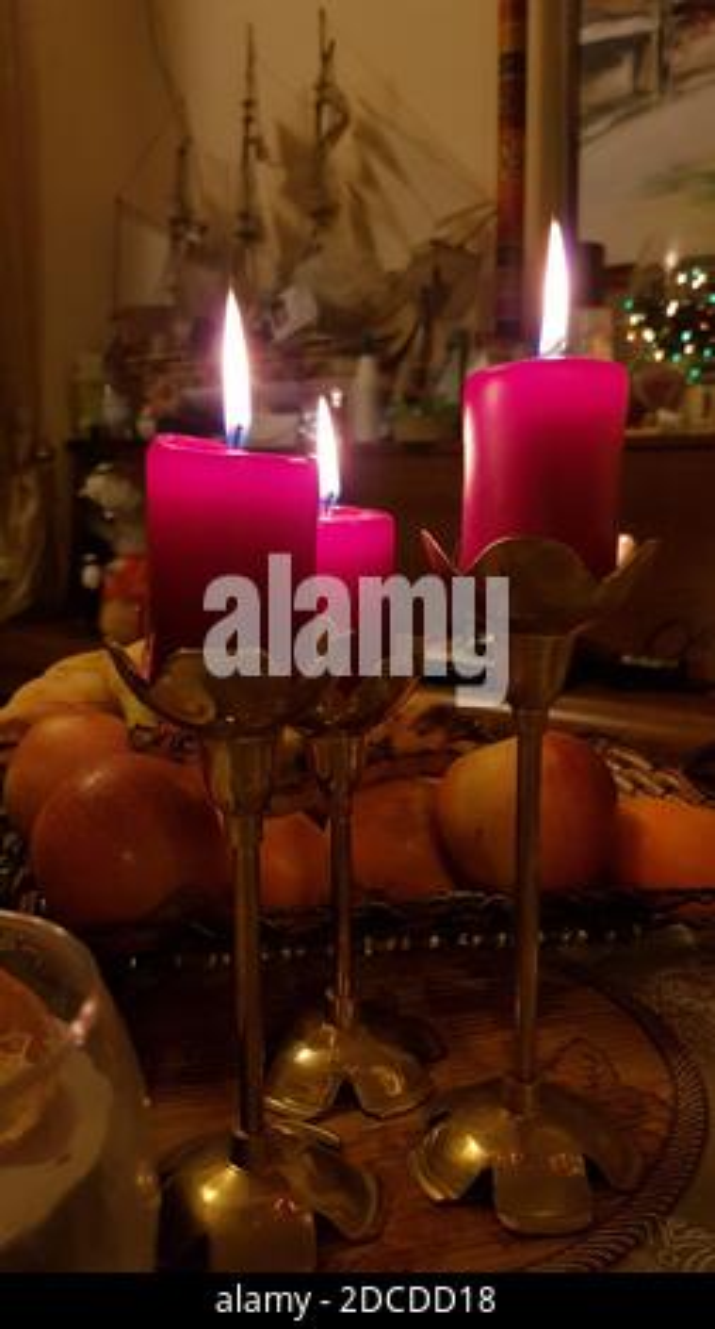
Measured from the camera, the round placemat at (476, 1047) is 53.9 centimetres away.
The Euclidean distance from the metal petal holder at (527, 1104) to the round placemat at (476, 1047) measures 7.2 centimetres.
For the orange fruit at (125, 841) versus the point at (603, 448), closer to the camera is the point at (603, 448).
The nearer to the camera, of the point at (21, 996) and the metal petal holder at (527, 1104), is the point at (21, 996).
